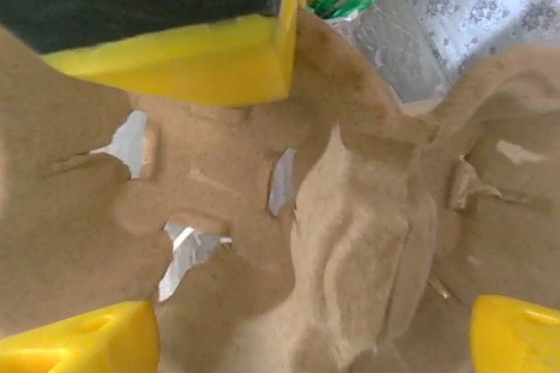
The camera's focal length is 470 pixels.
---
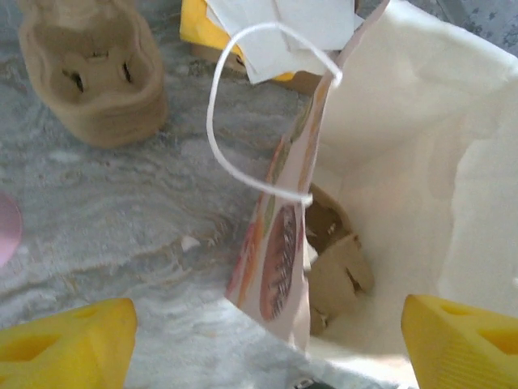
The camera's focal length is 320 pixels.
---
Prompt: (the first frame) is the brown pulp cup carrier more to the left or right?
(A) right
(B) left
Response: A

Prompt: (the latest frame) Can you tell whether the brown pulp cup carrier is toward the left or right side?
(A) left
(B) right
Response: A

